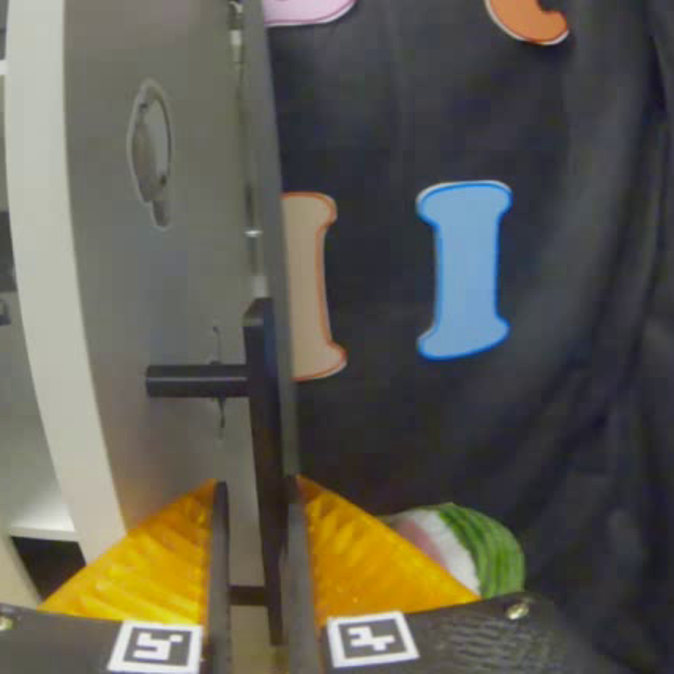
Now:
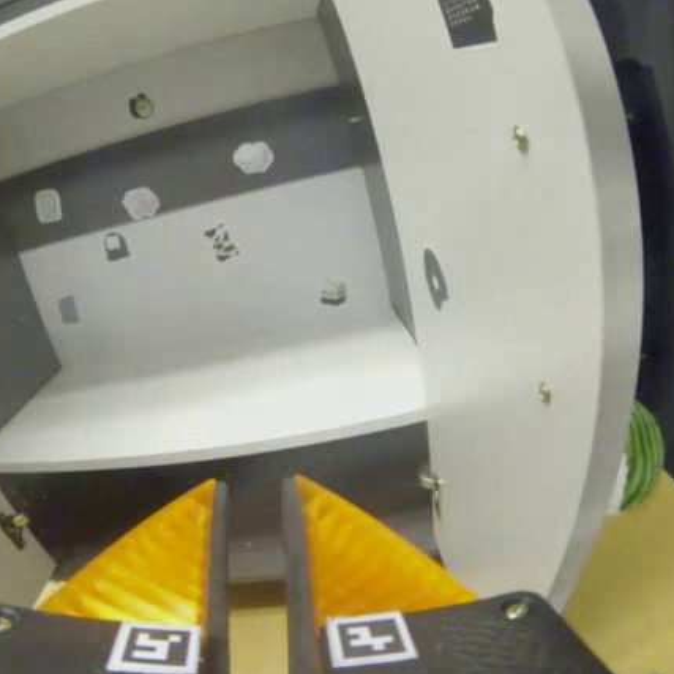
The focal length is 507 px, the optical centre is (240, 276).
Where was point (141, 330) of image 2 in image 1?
[9, 404]
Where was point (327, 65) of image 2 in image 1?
[238, 162]
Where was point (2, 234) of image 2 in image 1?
out of view
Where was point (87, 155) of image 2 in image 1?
out of view
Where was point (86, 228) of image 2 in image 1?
out of view
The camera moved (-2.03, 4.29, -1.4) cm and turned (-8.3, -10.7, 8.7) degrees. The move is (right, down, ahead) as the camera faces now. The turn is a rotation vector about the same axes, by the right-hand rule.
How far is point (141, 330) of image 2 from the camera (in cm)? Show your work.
Same point in image 1: (9, 404)
Lens distortion: too large to triangulate
Depth by eye ≈ 59.0 cm
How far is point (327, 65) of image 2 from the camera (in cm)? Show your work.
Same point in image 1: (238, 162)
Lens distortion: too large to triangulate
Depth by eye ≈ 47.6 cm
